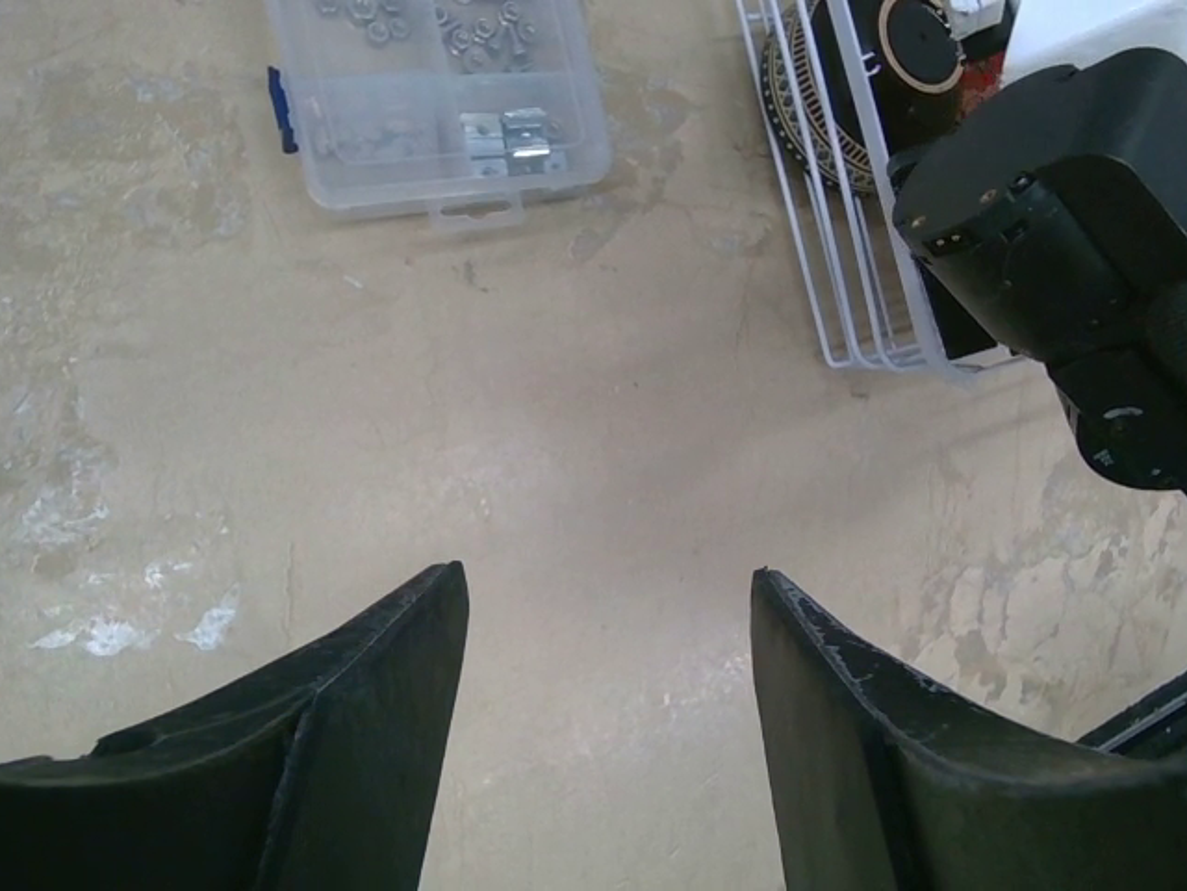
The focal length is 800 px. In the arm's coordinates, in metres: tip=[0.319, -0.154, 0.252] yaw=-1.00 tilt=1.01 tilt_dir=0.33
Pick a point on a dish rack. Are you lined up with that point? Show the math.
Dish rack: at (889, 325)
Spot straight below the gripper: (442, 561)
Error right in the picture: about 0.245 m
Error up in the picture: about 0.136 m
Picture right, in the arm's axes = (cos(yaw), sin(yaw)) = (cos(-1.00), sin(-1.00)) = (0.540, -0.841)
Picture up, in the arm's axes = (-sin(yaw), cos(yaw)) = (0.841, 0.540)
Move = error right * picture right + error up * picture up = 0.245 * (0.540, -0.841) + 0.136 * (0.841, 0.540) = (0.247, -0.133) m
New position = tip + move = (0.319, -0.154) + (0.247, -0.133) = (0.566, -0.287) m
Length of the move = sqrt(0.247^2 + (-0.133)^2) = 0.281 m
Lined up (within 0.02 m)? 0.281 >= 0.02, so no
